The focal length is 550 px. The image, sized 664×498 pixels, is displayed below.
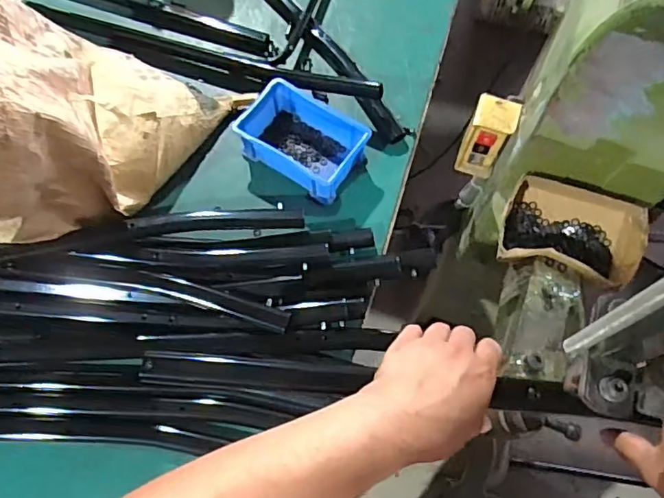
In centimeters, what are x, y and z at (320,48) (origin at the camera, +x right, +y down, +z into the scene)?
(-1.6, -28.4, 77.2)

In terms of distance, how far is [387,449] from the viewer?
33.6cm

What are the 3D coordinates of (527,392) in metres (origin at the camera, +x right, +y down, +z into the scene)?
(0.150, 0.110, 0.419)

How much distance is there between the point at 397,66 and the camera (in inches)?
30.56

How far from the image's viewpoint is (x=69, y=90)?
54.8cm

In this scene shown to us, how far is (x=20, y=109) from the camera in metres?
0.419

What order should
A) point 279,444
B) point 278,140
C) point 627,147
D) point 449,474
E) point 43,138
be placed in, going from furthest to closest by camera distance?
1. point 449,474
2. point 278,140
3. point 627,147
4. point 43,138
5. point 279,444

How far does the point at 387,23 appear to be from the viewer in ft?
2.644

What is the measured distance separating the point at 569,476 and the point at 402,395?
1.229 m

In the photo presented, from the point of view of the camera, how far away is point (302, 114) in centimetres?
71.6

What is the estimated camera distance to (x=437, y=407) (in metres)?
0.355

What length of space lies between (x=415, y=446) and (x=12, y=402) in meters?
0.522

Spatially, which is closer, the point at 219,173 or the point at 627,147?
the point at 627,147

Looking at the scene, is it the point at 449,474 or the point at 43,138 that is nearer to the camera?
the point at 43,138

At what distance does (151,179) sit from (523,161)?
0.437 m

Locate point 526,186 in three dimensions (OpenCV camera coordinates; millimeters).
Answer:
(222, -71, 625)

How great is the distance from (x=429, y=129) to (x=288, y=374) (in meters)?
1.110

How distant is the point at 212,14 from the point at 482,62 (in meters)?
1.035

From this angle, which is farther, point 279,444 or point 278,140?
point 278,140

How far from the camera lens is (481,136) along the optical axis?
25.81 inches

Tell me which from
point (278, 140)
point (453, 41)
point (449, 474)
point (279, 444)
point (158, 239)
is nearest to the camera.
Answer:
point (279, 444)

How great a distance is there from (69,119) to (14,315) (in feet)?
0.840

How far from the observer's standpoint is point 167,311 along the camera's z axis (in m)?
0.608
